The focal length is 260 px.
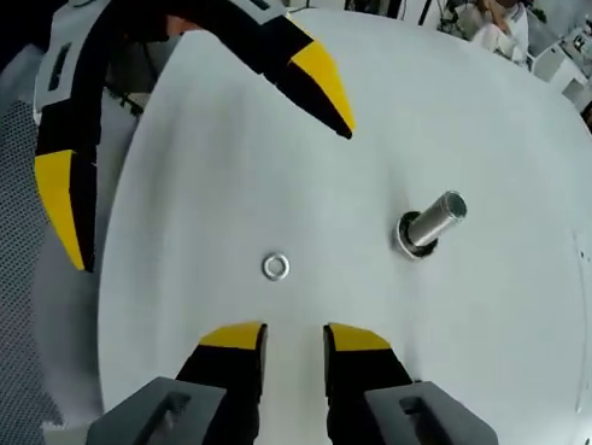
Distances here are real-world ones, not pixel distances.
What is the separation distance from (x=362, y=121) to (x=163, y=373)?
0.898 ft

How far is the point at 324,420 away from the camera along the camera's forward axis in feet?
0.443

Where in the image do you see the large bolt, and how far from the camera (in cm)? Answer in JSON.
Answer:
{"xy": [429, 224], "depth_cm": 14.4}

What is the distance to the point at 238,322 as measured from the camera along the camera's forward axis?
159 mm

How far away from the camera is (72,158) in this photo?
0.071 meters

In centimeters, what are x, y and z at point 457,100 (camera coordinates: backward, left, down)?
(-26.2, -21.7, -15.8)

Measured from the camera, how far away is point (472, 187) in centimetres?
21.0

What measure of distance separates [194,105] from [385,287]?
0.243 meters

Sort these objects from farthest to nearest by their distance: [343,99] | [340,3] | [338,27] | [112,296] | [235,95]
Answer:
[340,3] → [338,27] → [235,95] → [112,296] → [343,99]

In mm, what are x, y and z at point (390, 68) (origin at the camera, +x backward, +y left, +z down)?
(-272, -125, -198)

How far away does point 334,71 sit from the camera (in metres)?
0.106

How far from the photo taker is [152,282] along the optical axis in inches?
6.44

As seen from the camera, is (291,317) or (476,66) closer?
(291,317)

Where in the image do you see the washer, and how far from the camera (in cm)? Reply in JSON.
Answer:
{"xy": [275, 267], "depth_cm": 17.4}

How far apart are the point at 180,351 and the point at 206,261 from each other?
2.72 inches

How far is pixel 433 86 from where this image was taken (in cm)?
26.8

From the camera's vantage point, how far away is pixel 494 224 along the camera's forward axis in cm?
19.6

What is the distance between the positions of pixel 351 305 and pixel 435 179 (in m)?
0.140

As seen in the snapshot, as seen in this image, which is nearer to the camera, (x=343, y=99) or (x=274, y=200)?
(x=343, y=99)
